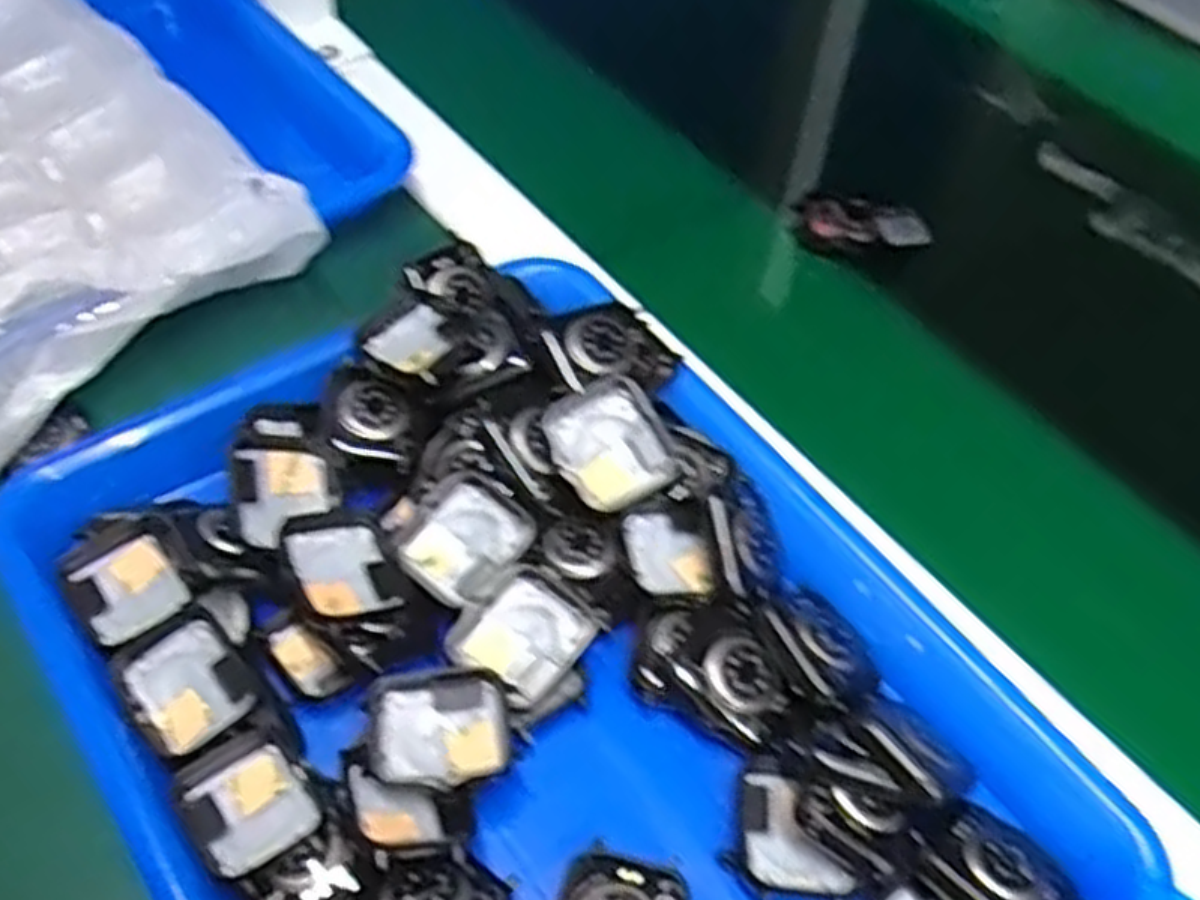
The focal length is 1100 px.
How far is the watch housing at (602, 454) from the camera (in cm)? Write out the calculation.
Endpoints: (577, 392), (641, 503)
Physical size ≈ 4.4 cm
Size in pixels = √((641 − 577)² + (503 − 392)²) = 128 px
Depth = focal length × physical size ÷ size in pixels = 1100 × 4.4 ÷ 128 = 37.8 cm
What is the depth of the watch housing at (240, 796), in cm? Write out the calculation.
Endpoints: (190, 842), (309, 771)
Physical size ≈ 4.1 cm
Size in pixels = √((309 − 190)² + (842 − 771)²) = 139 px
Depth = focal length × physical size ÷ size in pixels = 1100 × 4.1 ÷ 139 = 32.4 cm
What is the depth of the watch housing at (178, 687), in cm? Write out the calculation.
Endpoints: (133, 723), (238, 649)
Physical size ≈ 4.1 cm
Size in pixels = √((238 − 133)² + (723 − 649)²) = 128 px
Depth = focal length × physical size ÷ size in pixels = 1100 × 4.1 ÷ 128 = 35.2 cm
